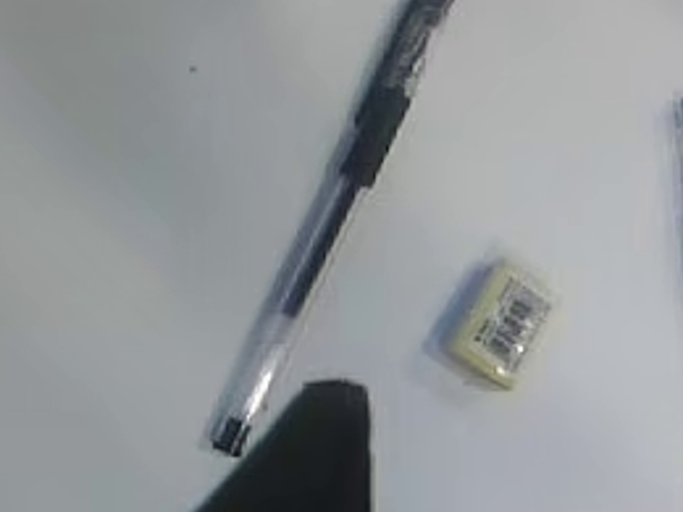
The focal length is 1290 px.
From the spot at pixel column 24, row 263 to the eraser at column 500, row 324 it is 129 mm.
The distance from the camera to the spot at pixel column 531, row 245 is 390 mm.
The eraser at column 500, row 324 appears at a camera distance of 372 mm.
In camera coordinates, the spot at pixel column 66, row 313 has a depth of 352 mm.
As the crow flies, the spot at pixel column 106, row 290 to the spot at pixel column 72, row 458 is 43 mm.
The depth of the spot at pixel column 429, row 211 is 383 mm.
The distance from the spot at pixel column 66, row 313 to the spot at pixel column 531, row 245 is 134 mm.
